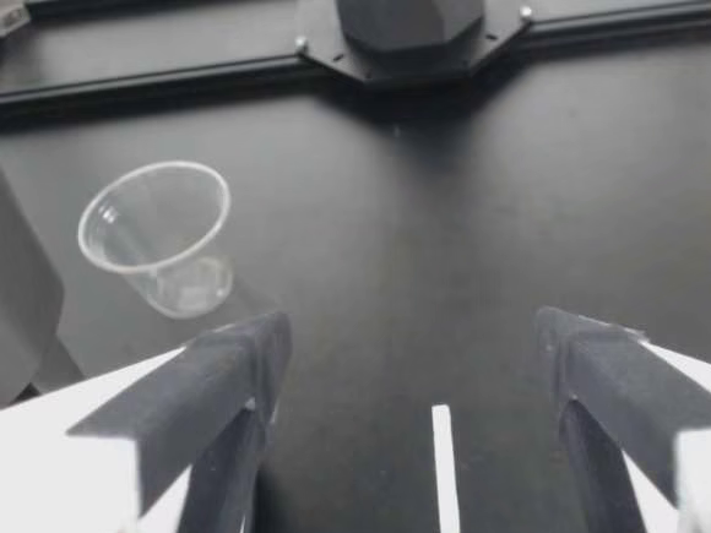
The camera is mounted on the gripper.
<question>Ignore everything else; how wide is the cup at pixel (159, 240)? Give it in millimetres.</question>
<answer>80mm</answer>
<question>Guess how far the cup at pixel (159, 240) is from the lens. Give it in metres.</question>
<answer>0.538m</answer>
